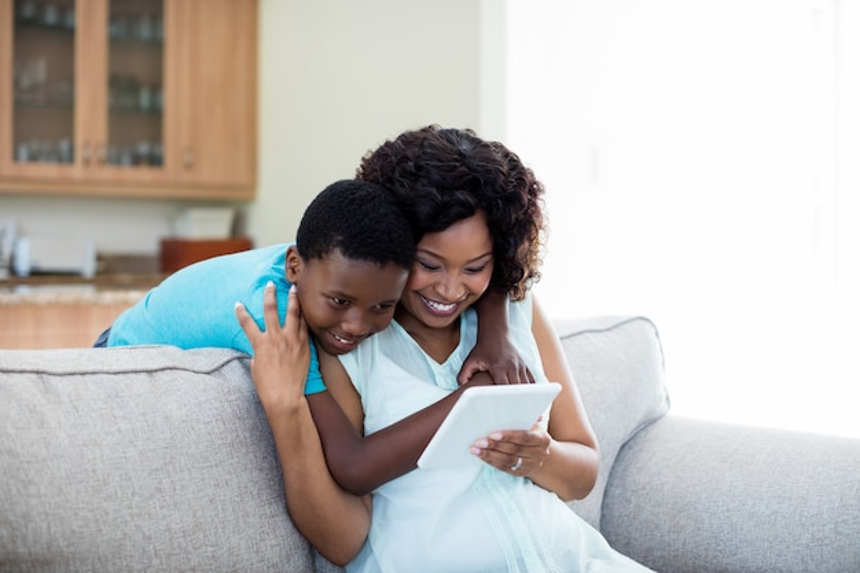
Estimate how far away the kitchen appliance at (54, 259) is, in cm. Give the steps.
Opposite edges: (12, 256), (96, 258)
Real size ~ 34.1 cm
Size in the image = sqrt((96 - 12)**2 + (258 - 256)**2) = 84 px
Focal length ~ 990 px
Depth = focal length * real size / size in the image = 990 * 34.1 / 84 = 401.9 cm
